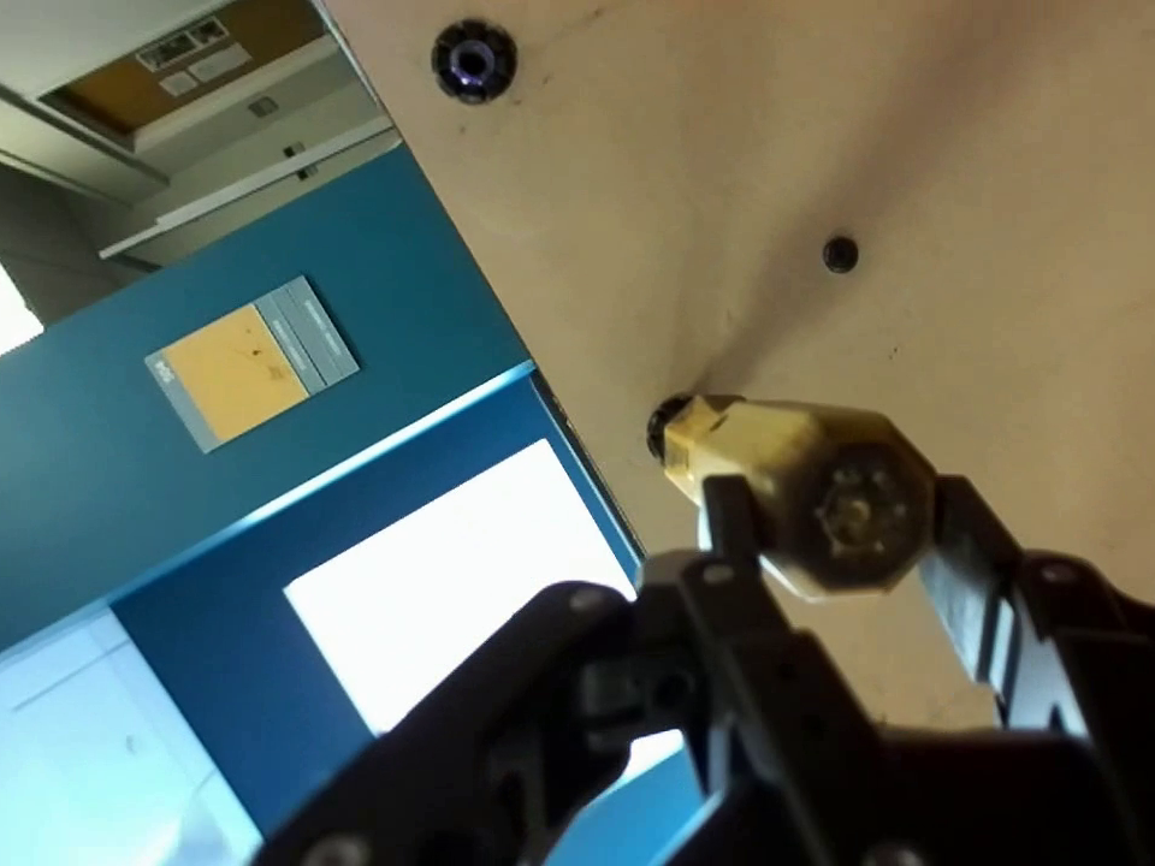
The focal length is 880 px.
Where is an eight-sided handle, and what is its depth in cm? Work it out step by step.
Pixel: (786, 446)
Edge pixels: (780, 583), (799, 403)
Span in pixels = √((799 - 780)² + (583 - 403)²) = 181 px
Real span ≈ 3.5 cm
Depth = focal length × real span / span in pixels = 880 × 3.5 / 181 = 17.0 cm
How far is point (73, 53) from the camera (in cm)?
318.2
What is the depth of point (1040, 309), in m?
0.345
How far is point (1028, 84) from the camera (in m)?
0.342
